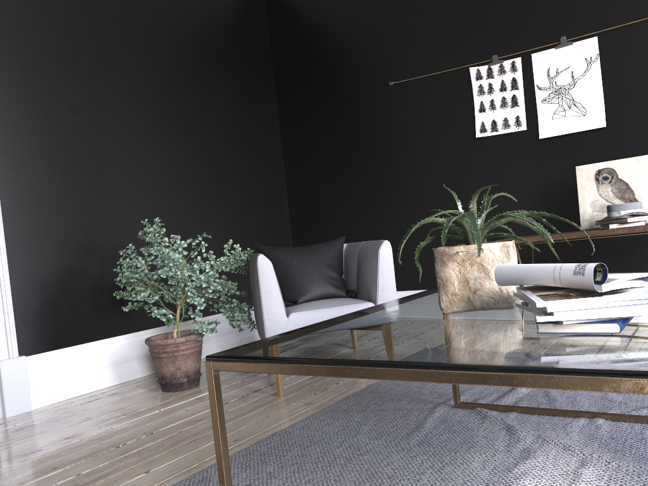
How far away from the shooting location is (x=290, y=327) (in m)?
3.12

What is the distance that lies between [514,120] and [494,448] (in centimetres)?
302

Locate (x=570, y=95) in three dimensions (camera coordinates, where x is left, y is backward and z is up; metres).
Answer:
(-1.80, -4.10, 1.16)

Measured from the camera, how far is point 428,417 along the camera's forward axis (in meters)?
2.44

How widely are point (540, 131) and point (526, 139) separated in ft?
0.39

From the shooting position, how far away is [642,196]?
11.9ft

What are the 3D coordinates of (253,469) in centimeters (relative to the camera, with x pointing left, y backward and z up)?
(26, -208, -80)

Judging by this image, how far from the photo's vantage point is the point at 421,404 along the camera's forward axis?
8.74 feet

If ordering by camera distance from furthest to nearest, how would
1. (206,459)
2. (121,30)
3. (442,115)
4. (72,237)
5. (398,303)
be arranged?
(442,115), (121,30), (72,237), (206,459), (398,303)

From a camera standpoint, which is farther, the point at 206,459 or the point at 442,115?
the point at 442,115

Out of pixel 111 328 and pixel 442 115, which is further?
pixel 442 115

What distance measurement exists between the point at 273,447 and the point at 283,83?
13.7 feet

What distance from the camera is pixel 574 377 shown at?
0.88m

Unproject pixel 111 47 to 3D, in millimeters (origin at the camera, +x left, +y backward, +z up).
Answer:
(1578, -4170, 1534)

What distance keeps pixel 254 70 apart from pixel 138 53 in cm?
135

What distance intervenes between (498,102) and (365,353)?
3.73 meters

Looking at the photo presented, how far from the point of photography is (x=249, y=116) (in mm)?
5344

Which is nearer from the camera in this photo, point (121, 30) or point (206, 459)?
point (206, 459)

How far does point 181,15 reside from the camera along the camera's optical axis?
15.6ft

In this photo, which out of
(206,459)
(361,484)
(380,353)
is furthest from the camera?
(206,459)

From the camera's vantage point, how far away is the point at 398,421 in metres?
2.44

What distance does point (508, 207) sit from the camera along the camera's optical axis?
4.42 meters

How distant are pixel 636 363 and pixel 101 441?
2.47 m
